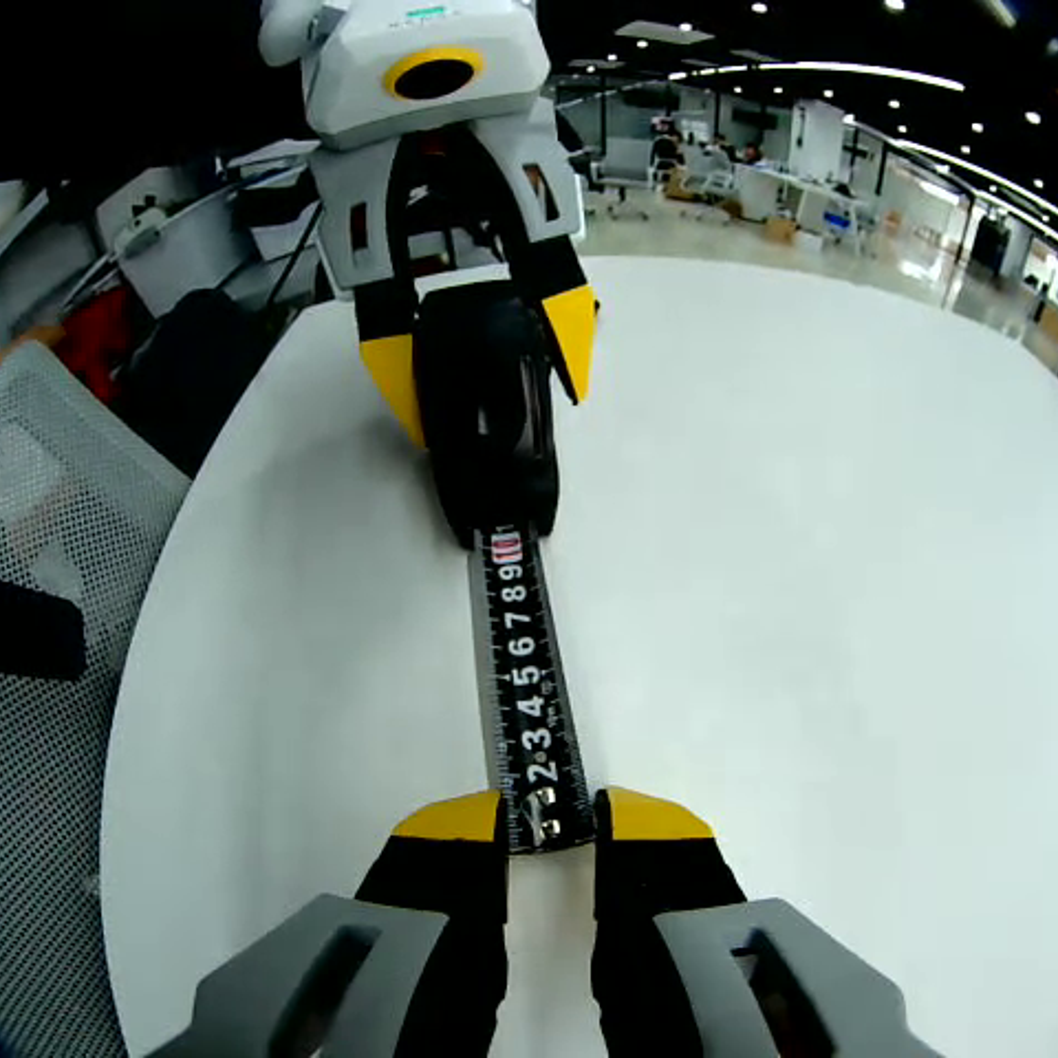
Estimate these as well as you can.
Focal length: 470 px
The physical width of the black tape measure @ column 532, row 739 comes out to 0.024 m.
